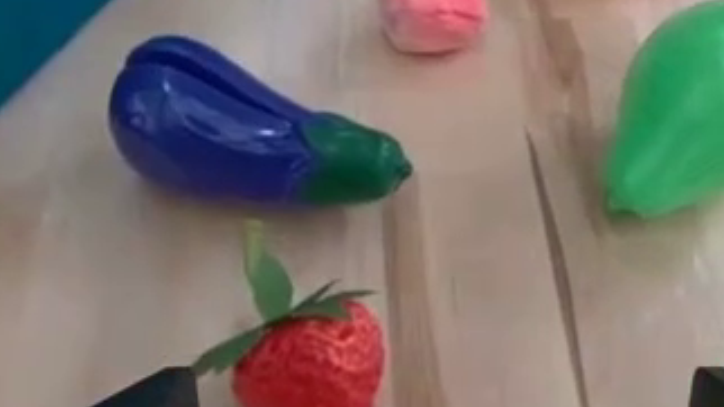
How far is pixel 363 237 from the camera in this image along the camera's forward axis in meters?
0.191

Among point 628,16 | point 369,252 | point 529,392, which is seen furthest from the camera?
point 628,16

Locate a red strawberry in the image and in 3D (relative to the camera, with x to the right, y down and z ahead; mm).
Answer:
(313, 383), at (-9, 36, 142)

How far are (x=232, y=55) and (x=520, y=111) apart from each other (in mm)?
88

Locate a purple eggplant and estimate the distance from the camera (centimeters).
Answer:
[246, 124], 17.7 centimeters

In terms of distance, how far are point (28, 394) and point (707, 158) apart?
0.168 metres

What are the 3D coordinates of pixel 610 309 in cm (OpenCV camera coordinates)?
(6.3, 2.7, 18.0)

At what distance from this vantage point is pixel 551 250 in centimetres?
19.0

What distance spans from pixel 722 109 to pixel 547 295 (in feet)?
0.200

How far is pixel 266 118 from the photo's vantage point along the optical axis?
17.8 centimetres

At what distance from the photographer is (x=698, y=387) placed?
10.3 centimetres

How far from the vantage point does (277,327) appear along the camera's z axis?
0.479 feet

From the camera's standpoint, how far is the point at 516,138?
0.212 meters

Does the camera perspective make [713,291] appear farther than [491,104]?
No

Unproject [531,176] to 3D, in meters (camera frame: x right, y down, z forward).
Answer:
(0.048, -0.007, 0.204)

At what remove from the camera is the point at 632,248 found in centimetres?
19.1

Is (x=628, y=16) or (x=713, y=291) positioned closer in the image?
(x=713, y=291)

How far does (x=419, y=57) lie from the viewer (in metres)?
0.231

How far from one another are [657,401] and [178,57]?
0.455ft
